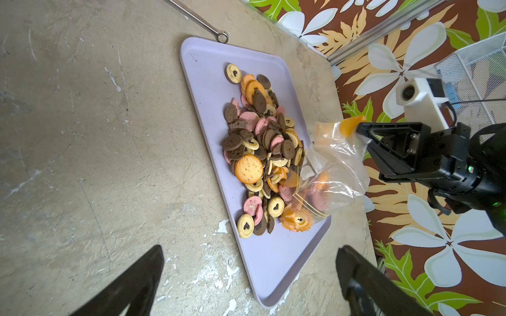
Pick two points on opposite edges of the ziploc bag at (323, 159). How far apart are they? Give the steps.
True size ~ 12.7 cm
Edge pixels: (323, 123), (325, 217)
Apparent size = sqrt((325 - 323)**2 + (217 - 123)**2) = 94 px
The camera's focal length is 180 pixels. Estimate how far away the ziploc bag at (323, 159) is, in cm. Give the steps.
Depth = focal length * true size / apparent size = 180 * 12.7 / 94 = 24.3 cm
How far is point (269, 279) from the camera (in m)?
0.272
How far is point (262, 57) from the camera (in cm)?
36.5
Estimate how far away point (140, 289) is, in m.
0.075
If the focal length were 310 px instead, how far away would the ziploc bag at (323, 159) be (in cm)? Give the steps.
Depth = focal length * true size / apparent size = 310 * 12.7 / 94 = 41.9 cm
